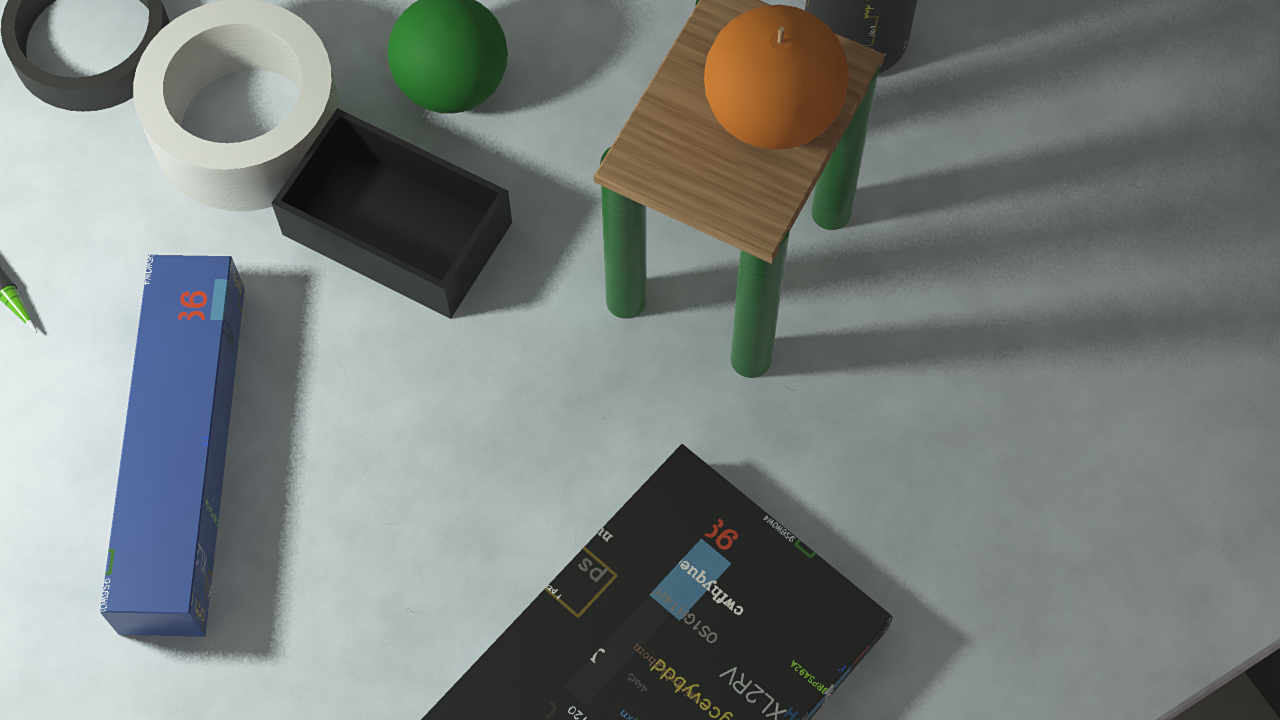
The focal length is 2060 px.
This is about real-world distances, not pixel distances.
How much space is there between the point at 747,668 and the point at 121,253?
417mm

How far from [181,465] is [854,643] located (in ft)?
1.149

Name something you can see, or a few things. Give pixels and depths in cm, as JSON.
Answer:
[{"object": "tray", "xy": [393, 212], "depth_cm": 114.3}, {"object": "box", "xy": [174, 448], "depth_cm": 104.6}]

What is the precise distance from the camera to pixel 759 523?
1048mm

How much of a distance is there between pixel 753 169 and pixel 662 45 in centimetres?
23.0

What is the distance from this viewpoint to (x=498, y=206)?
1106 millimetres

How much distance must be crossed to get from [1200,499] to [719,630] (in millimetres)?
266

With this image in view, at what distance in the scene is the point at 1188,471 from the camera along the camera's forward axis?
108.3 centimetres

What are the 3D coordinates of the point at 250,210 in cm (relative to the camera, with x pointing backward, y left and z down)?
(-114.7, 21.7, -8.3)

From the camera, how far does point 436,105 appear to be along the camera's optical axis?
1.137 m

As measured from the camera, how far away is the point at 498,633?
3.440ft

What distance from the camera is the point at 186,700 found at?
1.035 m

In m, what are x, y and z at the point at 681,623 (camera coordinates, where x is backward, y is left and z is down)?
(-1.027, -0.021, 0.131)

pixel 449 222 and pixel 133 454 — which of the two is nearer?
pixel 133 454

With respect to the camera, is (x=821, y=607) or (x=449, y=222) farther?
(x=449, y=222)

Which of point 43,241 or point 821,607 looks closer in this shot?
point 821,607

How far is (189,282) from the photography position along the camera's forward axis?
1084mm

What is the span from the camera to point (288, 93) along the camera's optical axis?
3.864 ft
